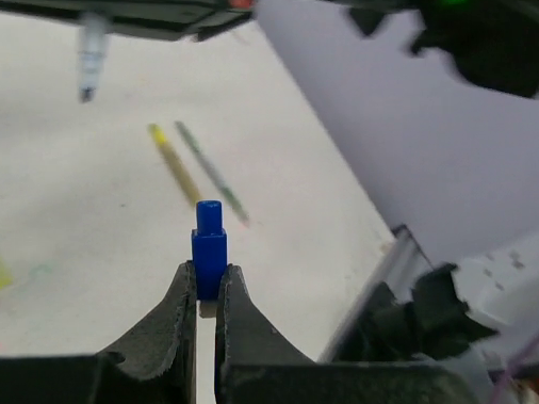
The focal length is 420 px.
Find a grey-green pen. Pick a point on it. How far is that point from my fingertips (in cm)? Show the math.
Where the fingertips would meet: at (216, 271), depth ≈ 14.8 cm
Grey-green pen: at (185, 134), depth ≈ 47.8 cm
Forward = object depth - fingertip depth = 47.8 - 14.8 = 33.0 cm
Right of the fingertips ≈ -5.3 cm
Down from the fingertips ≈ -10.3 cm
Total distance = √(forward² + right² + down²) = √(33.0² + (-5.3)² + (-10.3)²) = 35.0 cm
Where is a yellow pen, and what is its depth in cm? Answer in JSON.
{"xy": [174, 162], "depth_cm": 43.9}
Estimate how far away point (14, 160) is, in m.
0.326
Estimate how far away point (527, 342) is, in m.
0.684
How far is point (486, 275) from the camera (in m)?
0.415
